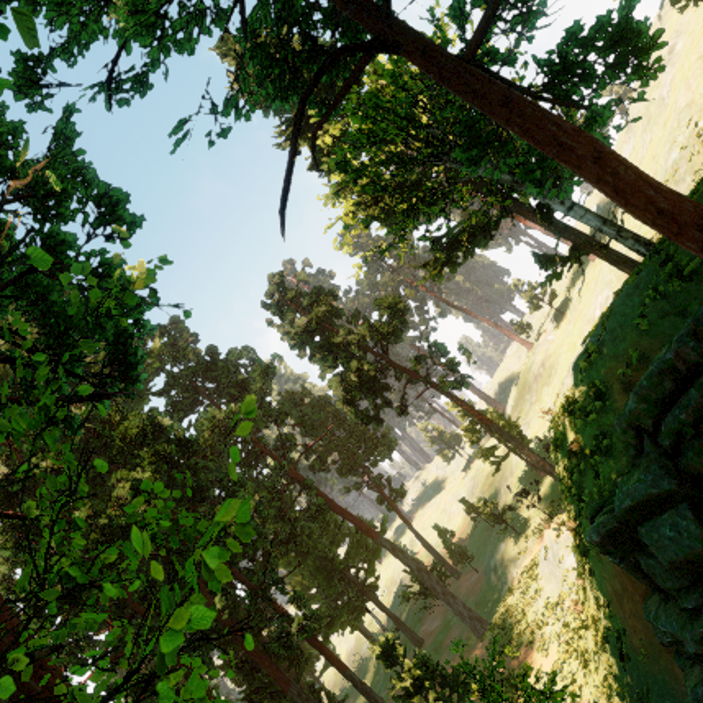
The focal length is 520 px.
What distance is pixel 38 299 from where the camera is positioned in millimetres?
14128

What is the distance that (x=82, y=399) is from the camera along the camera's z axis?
1213cm

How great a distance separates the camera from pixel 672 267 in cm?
1294

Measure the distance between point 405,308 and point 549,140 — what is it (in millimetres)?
24451

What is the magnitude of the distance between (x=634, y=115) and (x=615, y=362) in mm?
50957

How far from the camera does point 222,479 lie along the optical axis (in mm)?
30258

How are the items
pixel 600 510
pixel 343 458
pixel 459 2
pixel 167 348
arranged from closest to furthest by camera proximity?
pixel 459 2
pixel 600 510
pixel 167 348
pixel 343 458

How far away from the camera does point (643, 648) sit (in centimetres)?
1552

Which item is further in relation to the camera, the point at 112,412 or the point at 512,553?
the point at 512,553

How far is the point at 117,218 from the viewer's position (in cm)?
1142

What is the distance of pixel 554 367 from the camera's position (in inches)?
1972

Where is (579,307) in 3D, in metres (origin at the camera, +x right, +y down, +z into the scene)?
(21.09, -4.22, 51.62)

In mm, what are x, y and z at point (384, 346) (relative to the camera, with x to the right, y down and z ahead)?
(2071, -367, 36578)

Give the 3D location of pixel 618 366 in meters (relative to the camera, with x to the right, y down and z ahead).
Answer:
(6.73, 0.36, 14.17)

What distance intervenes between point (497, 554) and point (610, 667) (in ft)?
79.8

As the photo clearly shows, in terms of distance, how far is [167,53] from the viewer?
22.8 ft

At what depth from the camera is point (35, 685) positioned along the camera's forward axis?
702 cm

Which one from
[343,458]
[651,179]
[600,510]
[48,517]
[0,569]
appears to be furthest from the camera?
[343,458]

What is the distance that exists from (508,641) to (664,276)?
24.8m

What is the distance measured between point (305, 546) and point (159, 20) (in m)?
41.1

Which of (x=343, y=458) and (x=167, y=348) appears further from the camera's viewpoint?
(x=343, y=458)

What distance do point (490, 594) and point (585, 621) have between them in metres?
20.8

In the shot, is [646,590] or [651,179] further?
[646,590]
